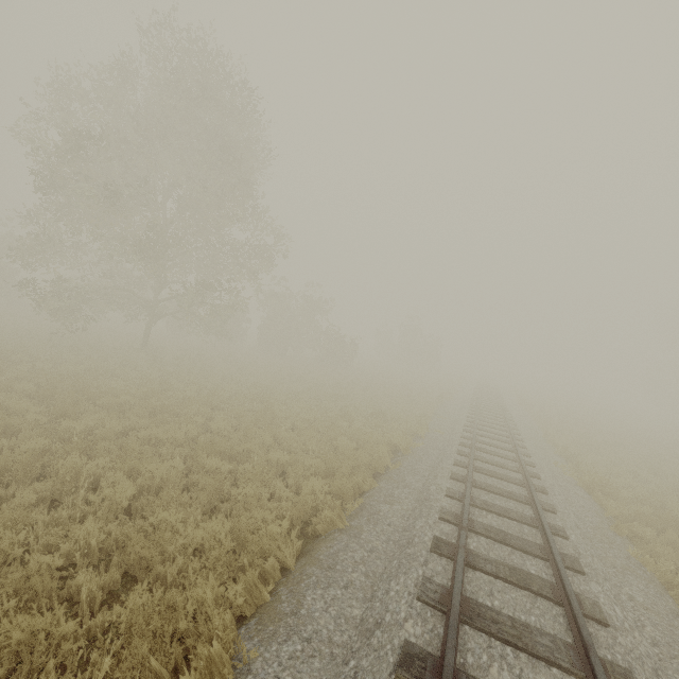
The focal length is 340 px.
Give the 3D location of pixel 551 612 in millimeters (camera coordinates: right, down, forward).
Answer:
(3020, 3898, 4844)

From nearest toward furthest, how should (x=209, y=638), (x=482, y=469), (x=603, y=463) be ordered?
(x=209, y=638) < (x=482, y=469) < (x=603, y=463)

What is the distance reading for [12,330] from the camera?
18.2 m

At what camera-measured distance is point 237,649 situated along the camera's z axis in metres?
3.68

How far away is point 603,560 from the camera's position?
22.2ft

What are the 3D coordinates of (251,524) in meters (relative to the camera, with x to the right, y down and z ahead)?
(-1.57, 3.32, 6.09)

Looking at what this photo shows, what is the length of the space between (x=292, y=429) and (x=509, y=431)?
1043cm

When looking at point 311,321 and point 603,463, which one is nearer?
point 603,463

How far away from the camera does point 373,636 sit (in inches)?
156

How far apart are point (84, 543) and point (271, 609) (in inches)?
118

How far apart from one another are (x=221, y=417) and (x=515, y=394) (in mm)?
33923

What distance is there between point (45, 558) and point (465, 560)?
237 inches

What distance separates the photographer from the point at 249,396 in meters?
14.3

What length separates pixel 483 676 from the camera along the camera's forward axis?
3684mm

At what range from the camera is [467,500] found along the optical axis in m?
7.44

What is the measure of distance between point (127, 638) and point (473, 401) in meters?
23.5

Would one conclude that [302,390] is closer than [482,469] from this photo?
No

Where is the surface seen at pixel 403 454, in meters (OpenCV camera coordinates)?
(2.10, 3.77, 11.12)

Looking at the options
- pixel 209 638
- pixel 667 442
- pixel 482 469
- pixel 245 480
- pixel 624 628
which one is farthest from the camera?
pixel 667 442

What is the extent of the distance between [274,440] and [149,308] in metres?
14.9

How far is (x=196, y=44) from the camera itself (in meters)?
16.0

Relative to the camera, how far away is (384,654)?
12.2ft

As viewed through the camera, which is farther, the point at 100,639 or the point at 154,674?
the point at 100,639
